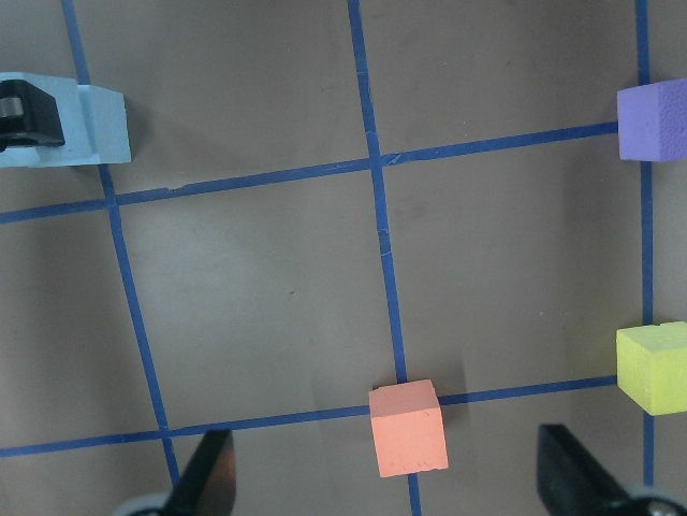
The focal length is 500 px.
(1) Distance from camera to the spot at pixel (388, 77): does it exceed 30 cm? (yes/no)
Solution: yes
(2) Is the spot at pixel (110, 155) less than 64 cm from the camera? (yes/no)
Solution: yes
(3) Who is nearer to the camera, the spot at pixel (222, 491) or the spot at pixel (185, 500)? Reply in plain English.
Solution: It's the spot at pixel (185, 500).
